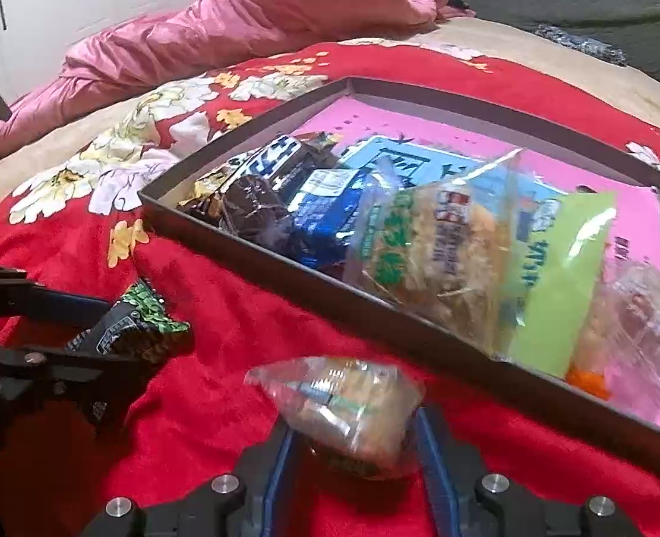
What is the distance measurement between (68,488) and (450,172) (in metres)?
0.274

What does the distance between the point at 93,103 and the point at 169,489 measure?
0.787 meters

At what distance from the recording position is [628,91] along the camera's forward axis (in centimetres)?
58.6

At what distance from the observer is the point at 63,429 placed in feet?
0.402

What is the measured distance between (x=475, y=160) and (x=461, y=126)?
5.4 centimetres

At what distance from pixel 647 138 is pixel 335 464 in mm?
521

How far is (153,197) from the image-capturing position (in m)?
0.201

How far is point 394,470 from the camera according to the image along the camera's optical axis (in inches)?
3.70

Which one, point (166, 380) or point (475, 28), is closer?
point (166, 380)

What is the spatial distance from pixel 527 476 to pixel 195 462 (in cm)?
12.1

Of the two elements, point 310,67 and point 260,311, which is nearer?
point 260,311

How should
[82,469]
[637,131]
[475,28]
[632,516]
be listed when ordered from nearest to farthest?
[632,516], [82,469], [637,131], [475,28]

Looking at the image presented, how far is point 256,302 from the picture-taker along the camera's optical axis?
14.7cm

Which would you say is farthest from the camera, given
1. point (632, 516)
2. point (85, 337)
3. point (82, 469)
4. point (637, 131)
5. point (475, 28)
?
point (475, 28)

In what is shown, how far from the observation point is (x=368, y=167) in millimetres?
240

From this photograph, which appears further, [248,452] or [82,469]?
[82,469]

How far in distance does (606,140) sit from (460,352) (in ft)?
1.175

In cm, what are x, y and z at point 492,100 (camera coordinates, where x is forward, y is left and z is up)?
(35.0, -17.4, 19.4)

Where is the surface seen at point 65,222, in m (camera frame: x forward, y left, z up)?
(0.241, 0.217, 0.046)

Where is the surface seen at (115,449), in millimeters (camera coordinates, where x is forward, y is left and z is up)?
(120, 92, -71)

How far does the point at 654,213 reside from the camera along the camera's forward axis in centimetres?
18.1

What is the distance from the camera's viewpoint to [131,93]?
611mm

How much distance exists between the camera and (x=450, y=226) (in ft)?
0.340
